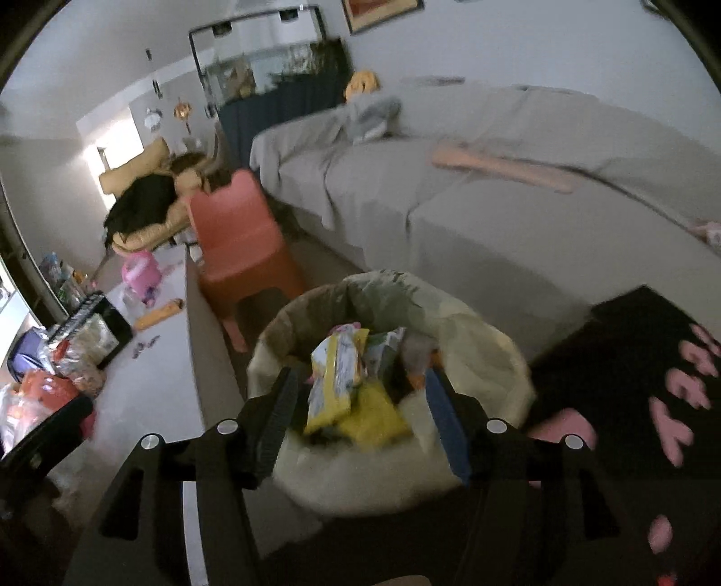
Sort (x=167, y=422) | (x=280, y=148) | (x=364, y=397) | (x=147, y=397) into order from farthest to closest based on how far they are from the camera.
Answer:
1. (x=280, y=148)
2. (x=147, y=397)
3. (x=167, y=422)
4. (x=364, y=397)

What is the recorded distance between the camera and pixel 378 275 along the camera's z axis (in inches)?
12.79

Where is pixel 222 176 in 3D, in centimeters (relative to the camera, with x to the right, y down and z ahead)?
(-159.3, -144.5, 267.9)

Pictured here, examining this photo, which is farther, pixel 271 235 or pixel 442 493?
pixel 271 235

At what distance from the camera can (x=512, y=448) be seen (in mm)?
62

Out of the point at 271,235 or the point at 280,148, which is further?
the point at 280,148

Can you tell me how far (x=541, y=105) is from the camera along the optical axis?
62.5 centimetres

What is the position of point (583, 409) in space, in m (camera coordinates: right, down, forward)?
(0.192, 0.092, 0.171)

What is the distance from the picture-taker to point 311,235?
1501mm

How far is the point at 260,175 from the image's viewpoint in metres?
1.37

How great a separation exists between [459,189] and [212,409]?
2.402ft

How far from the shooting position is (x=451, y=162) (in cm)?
75.5

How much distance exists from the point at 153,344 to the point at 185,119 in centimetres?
528.0

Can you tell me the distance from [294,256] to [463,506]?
4.541 ft

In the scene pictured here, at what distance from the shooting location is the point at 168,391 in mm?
384

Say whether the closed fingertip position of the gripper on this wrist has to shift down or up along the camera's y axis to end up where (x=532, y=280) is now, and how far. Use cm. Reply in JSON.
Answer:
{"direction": "up", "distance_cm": 7.5}

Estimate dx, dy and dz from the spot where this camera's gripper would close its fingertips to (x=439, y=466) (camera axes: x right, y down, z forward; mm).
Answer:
(54, 79, 39)

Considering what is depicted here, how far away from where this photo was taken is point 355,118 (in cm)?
132.4

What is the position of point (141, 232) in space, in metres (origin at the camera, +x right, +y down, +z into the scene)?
(-1.278, -0.406, 1.214)

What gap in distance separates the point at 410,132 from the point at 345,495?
4.724 feet

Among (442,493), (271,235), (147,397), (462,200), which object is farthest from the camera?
(271,235)

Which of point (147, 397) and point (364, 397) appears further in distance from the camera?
point (147, 397)

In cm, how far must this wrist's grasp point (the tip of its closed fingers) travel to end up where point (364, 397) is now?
10.3

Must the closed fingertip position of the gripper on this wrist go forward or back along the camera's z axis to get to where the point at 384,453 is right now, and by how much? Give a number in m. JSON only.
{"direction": "forward", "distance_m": 0.038}

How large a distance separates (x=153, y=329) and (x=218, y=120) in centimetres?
154.8

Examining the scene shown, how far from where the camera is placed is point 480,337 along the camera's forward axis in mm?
239

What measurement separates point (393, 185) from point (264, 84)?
150.6 centimetres
